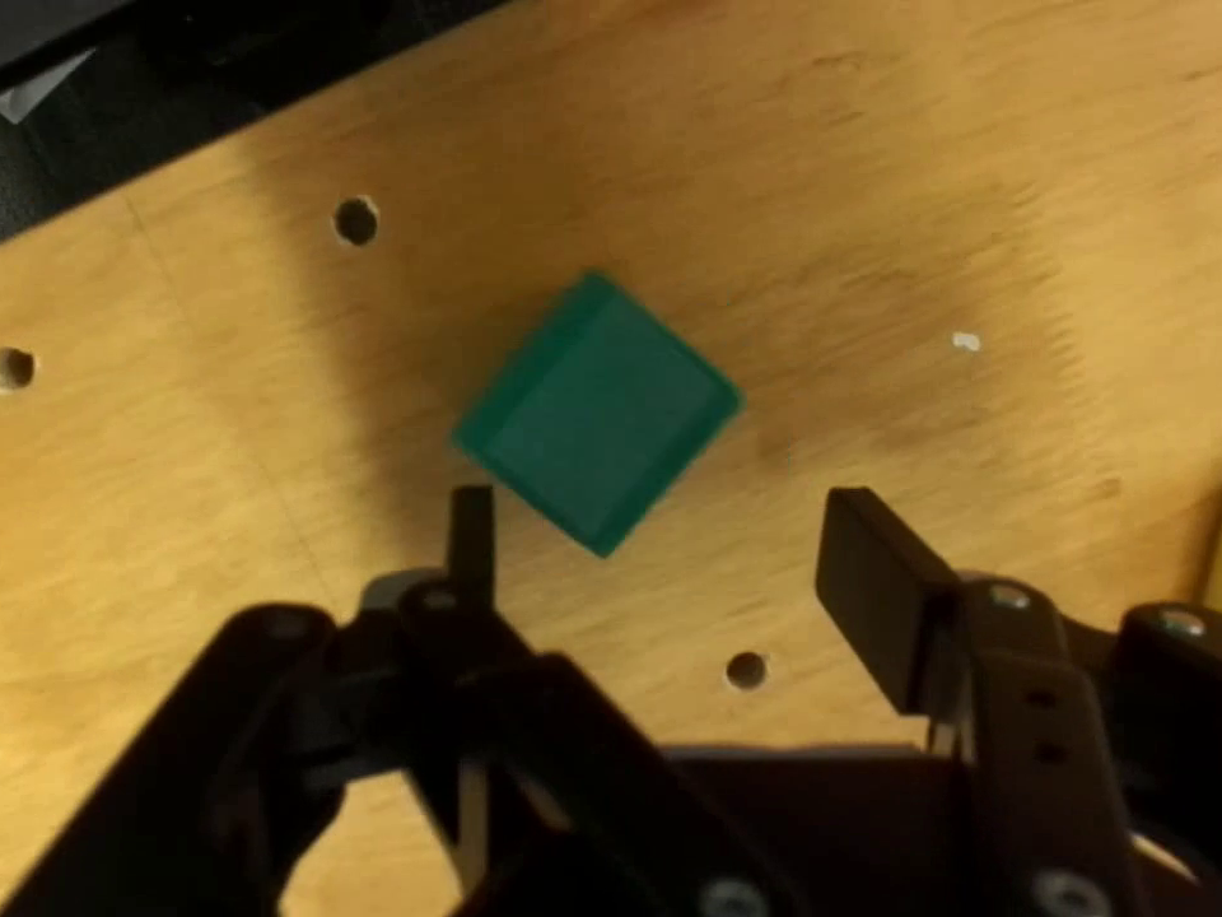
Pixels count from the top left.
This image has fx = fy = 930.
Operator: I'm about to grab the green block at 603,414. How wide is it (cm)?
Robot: 4.0 cm.
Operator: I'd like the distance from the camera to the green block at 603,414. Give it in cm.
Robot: 17.9 cm.
